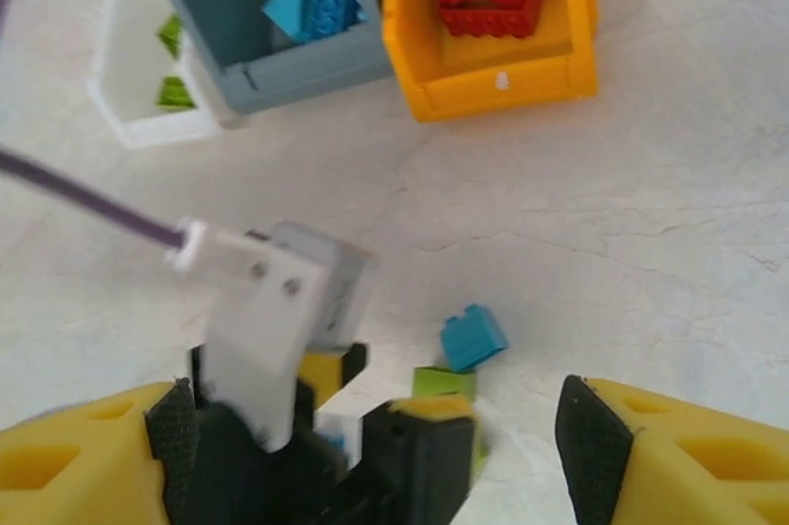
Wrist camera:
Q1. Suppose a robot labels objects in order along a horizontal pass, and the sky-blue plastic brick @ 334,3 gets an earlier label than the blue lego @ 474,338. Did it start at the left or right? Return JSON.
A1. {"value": "left"}

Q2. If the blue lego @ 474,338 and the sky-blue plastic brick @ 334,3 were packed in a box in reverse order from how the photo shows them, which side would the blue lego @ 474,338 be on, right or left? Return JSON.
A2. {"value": "left"}

